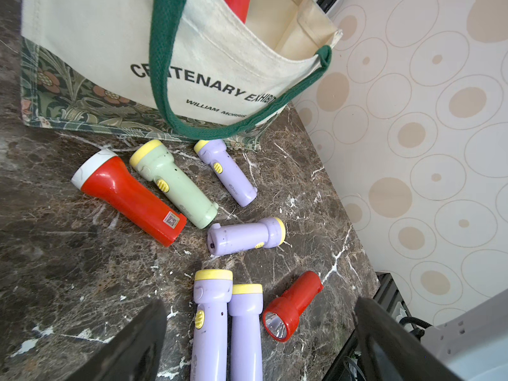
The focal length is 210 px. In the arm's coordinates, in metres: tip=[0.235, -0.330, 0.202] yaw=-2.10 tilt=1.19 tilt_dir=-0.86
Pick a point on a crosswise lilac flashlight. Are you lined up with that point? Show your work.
Crosswise lilac flashlight: pixel (244, 234)
Going straight down, the gripper lands at: (142, 331)
Error right in the image ≈ 0.093 m
Error up in the image ≈ 0.110 m
Image right, in the arm's axes = (cos(yaw), sin(yaw)) = (cos(-2.10), sin(-2.10)) = (-0.505, -0.863)
Image up, in the arm's axes = (-sin(yaw), cos(yaw)) = (0.863, -0.505)
Move = error right * image right + error up * image up = 0.093 * (-0.505, -0.863) + 0.110 * (0.863, -0.505) = (0.048, -0.136) m
New position = tip + move = (0.235, -0.330) + (0.048, -0.136) = (0.283, -0.466) m
Length of the move = sqrt(0.048^2 + (-0.136)^2) = 0.144 m
Lined up (within 0.02 m)? 0.144 >= 0.02, so no
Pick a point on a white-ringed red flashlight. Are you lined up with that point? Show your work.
White-ringed red flashlight: pixel (129, 194)
Going straight down, the gripper lands at: (142, 331)
Error right in the image ≈ -0.056 m
Error up in the image ≈ 0.116 m
Image right, in the arm's axes = (cos(yaw), sin(yaw)) = (cos(-2.10), sin(-2.10)) = (-0.505, -0.863)
Image up, in the arm's axes = (-sin(yaw), cos(yaw)) = (0.863, -0.505)
Move = error right * image right + error up * image up = -0.056 * (-0.505, -0.863) + 0.116 * (0.863, -0.505) = (0.128, -0.010) m
New position = tip + move = (0.235, -0.330) + (0.128, -0.010) = (0.363, -0.340) m
Length of the move = sqrt(0.128^2 + (-0.010)^2) = 0.128 m
Lined up (within 0.02 m)? 0.128 >= 0.02, so no
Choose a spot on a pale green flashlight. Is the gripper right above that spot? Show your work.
Pale green flashlight: pixel (176, 188)
Going straight down, the gripper lands at: (142, 331)
Error right in the image ≈ -0.011 m, ignoring height (the point only appears right of the landing spot because of the viewpoint)
Error up in the image ≈ 0.142 m
Image right, in the arm's axes = (cos(yaw), sin(yaw)) = (cos(-2.10), sin(-2.10)) = (-0.505, -0.863)
Image up, in the arm's axes = (-sin(yaw), cos(yaw)) = (0.863, -0.505)
Move = error right * image right + error up * image up = -0.011 * (-0.505, -0.863) + 0.142 * (0.863, -0.505) = (0.128, -0.062) m
New position = tip + move = (0.235, -0.330) + (0.128, -0.062) = (0.363, -0.392) m
Length of the move = sqrt(0.128^2 + (-0.062)^2) = 0.142 m
Lined up (within 0.02 m)? 0.142 >= 0.02, so no
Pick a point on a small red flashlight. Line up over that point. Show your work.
Small red flashlight: pixel (291, 307)
Going straight down, the gripper lands at: (142, 331)
Error right in the image ≈ 0.173 m
Error up in the image ≈ 0.029 m
Image right, in the arm's axes = (cos(yaw), sin(yaw)) = (cos(-2.10), sin(-2.10)) = (-0.505, -0.863)
Image up, in the arm's axes = (-sin(yaw), cos(yaw)) = (0.863, -0.505)
Move = error right * image right + error up * image up = 0.173 * (-0.505, -0.863) + 0.029 * (0.863, -0.505) = (-0.062, -0.164) m
New position = tip + move = (0.235, -0.330) + (-0.062, -0.164) = (0.173, -0.494) m
Length of the move = sqrt((-0.062)^2 + (-0.164)^2) = 0.175 m
Already lined up (within 0.02 m)? 0.175 >= 0.02, so no
